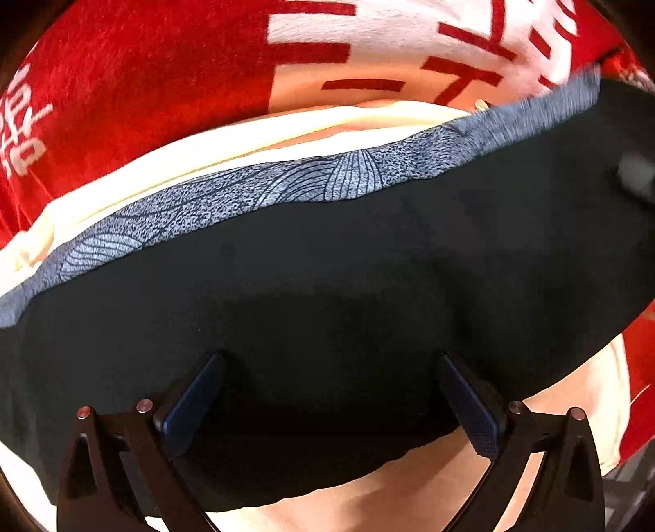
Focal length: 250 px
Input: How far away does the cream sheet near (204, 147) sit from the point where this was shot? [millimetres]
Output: 163 millimetres
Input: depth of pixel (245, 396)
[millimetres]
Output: 110 millimetres
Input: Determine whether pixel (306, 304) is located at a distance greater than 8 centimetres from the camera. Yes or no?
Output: yes
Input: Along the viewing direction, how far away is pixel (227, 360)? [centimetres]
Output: 11.5 centimetres
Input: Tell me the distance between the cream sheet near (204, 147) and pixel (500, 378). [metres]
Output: 0.257 metres
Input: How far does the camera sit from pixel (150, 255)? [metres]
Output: 0.137 metres
